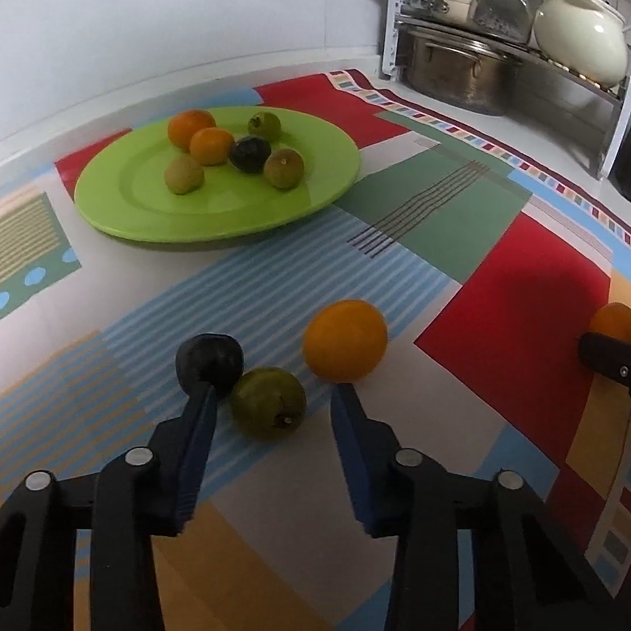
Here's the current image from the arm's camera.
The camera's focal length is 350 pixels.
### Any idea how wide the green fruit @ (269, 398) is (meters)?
0.026 m, roughly.

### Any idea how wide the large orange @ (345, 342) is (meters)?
0.036 m, roughly.

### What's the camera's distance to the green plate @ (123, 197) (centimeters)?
The camera is 22.5 cm from the green plate @ (123, 197).

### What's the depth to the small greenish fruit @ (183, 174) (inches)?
Somewhere near 8.7 in.

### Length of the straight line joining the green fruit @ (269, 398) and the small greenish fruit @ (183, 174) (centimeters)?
About 17.1 cm.

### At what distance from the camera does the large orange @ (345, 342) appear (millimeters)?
127 mm or so.

